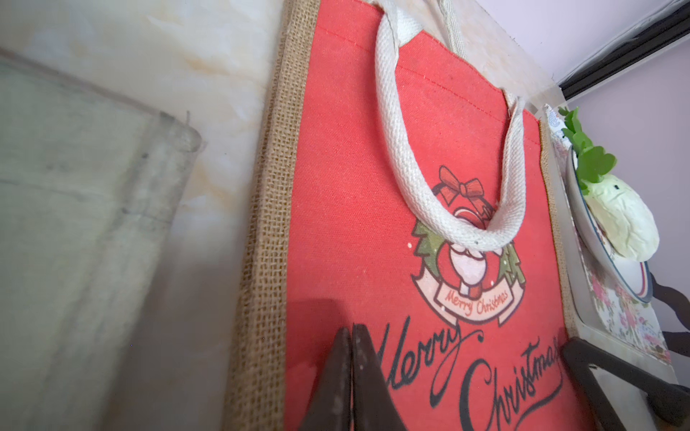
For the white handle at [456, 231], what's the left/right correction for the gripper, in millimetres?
Right by 61 millimetres
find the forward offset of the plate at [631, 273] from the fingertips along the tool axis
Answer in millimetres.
189 millimetres
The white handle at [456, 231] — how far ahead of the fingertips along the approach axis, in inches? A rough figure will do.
2 inches
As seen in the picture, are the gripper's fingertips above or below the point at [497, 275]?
Below
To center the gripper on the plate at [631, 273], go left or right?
Right
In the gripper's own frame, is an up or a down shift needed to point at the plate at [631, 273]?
Down
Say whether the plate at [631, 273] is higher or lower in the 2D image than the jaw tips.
Higher
